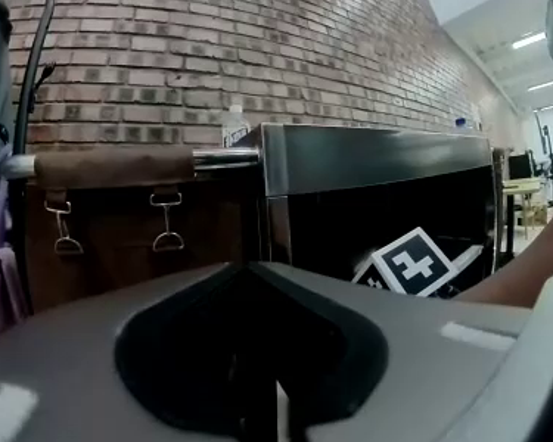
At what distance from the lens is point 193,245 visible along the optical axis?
23.3cm

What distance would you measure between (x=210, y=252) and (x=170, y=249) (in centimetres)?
4.6

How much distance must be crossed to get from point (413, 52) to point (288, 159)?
1793 millimetres

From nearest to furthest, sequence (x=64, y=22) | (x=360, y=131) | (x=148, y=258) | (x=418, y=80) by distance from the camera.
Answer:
1. (x=148, y=258)
2. (x=360, y=131)
3. (x=64, y=22)
4. (x=418, y=80)

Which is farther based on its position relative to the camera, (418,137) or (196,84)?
(196,84)

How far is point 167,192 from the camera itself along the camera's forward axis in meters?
0.188

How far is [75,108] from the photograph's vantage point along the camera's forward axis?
414mm

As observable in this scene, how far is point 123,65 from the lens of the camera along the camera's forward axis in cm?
44.9

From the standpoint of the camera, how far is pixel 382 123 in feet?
3.338

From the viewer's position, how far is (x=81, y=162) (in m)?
0.147

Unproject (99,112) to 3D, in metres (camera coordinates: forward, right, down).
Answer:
(0.451, -0.495, -0.275)

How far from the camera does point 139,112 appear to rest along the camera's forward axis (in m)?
0.506

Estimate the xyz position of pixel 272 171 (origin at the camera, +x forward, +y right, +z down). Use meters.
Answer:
(0.221, -0.004, -0.049)

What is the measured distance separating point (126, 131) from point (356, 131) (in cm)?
58.9

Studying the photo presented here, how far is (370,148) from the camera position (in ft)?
0.910

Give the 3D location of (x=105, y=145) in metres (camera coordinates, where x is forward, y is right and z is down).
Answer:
(0.479, -0.470, -0.184)

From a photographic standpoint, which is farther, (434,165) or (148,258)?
(434,165)

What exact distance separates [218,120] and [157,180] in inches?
20.82

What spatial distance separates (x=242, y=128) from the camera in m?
0.438

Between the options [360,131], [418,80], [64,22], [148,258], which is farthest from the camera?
[418,80]

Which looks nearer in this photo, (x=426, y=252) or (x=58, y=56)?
(x=426, y=252)

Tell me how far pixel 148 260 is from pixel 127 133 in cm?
49.1

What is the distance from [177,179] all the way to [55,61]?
0.693m
